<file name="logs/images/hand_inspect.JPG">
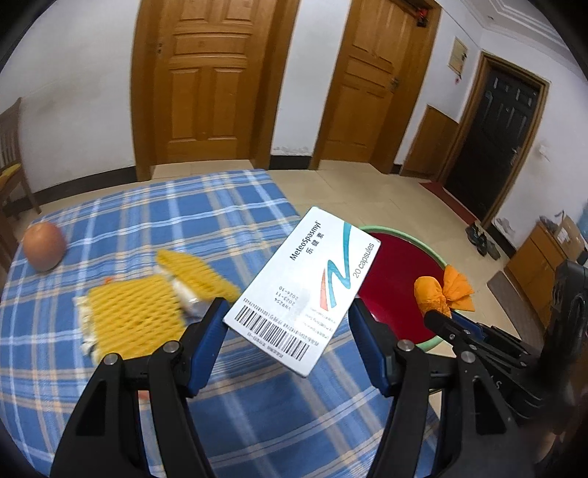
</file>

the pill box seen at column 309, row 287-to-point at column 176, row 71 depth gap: 36.8 in
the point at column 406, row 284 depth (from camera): 17.4 in
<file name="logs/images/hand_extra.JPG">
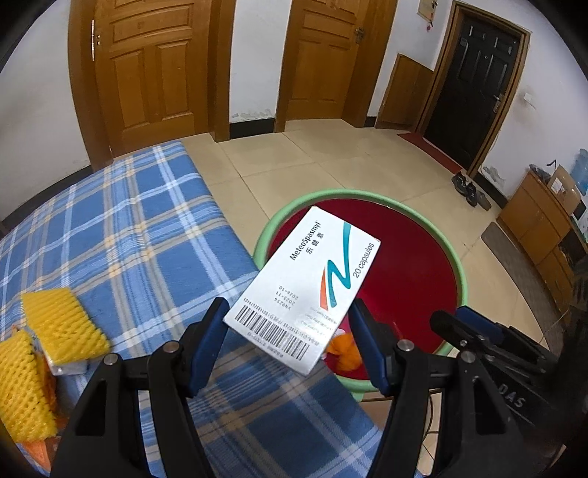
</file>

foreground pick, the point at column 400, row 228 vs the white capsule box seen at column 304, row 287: The white capsule box seen at column 304, row 287
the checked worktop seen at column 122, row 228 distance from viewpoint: 7.2 in
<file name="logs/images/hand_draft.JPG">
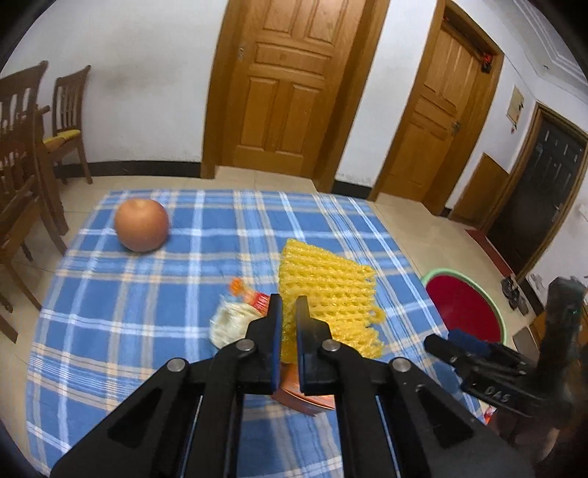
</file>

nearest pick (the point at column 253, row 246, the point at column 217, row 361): The point at column 217, row 361
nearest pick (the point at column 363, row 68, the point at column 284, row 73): The point at column 363, row 68
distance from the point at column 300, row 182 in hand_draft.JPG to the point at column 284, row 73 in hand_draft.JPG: 34.5 in
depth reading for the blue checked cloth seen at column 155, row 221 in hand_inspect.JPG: 11.3 in
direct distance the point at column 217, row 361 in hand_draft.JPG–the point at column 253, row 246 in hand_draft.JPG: 9.5 in
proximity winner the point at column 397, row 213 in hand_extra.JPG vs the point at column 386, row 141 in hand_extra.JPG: The point at column 397, row 213 in hand_extra.JPG
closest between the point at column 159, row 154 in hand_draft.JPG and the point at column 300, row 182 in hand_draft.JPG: The point at column 159, row 154 in hand_draft.JPG
